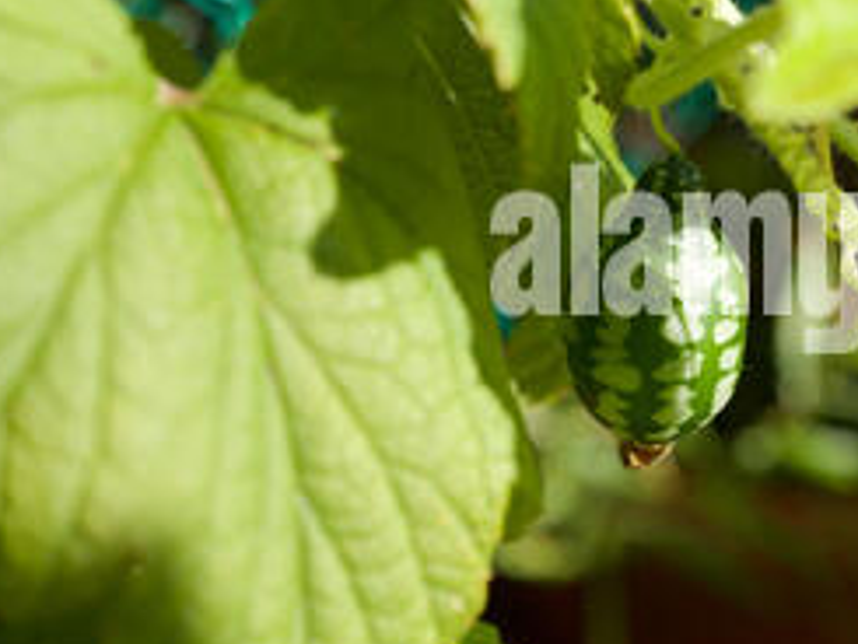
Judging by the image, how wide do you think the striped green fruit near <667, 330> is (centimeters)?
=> Close to 1.7 centimeters.
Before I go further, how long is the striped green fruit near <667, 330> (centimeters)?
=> It's about 2.9 centimeters long.
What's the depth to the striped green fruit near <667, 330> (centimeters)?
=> The striped green fruit near <667, 330> sits about 25.7 centimeters away.
